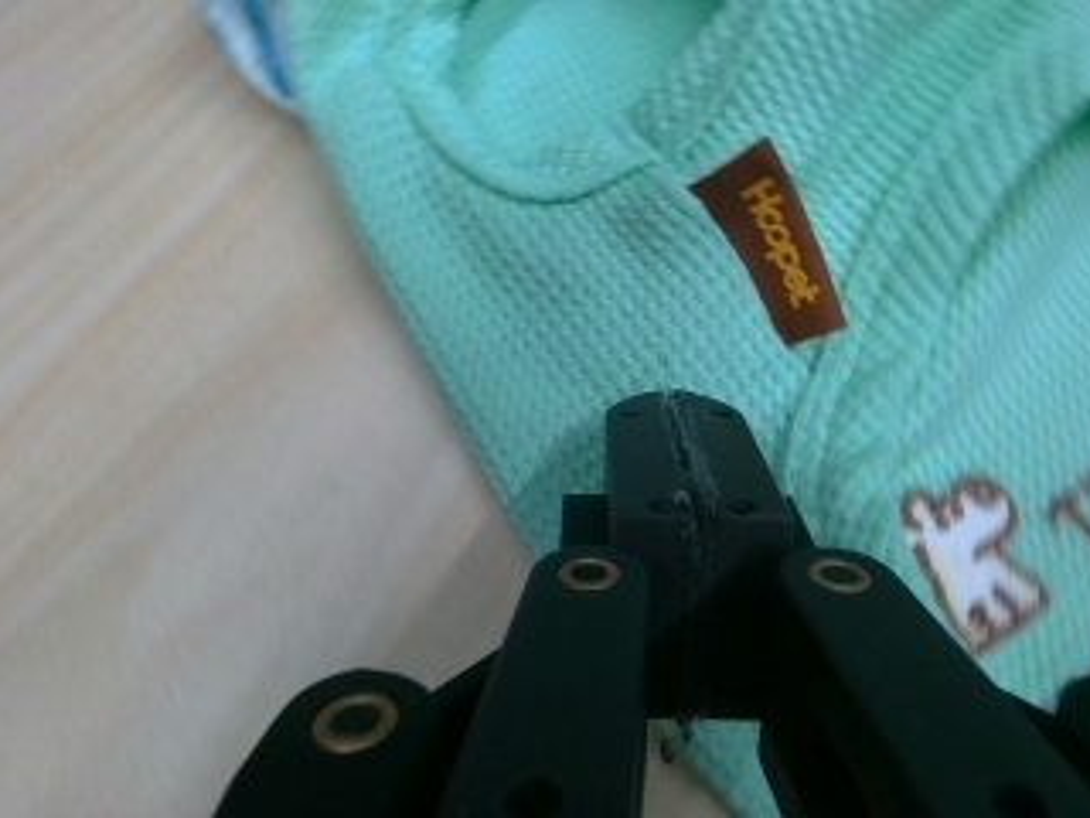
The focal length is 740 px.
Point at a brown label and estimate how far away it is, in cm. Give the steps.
Position in the image: (744, 192)
Endpoints: (730, 163), (829, 330)
Span in pixels = √((829 - 730)² + (330 - 163)²) = 194 px
Physical span ≈ 2.9 cm
Distance = focal length × physical span / span in pixels = 740 × 2.9 / 194 = 11.1 cm
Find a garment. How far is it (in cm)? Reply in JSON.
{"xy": [1047, 431], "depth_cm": 10.0}
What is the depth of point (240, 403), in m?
0.118
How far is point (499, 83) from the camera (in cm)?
11.7
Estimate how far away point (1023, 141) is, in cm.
11.2
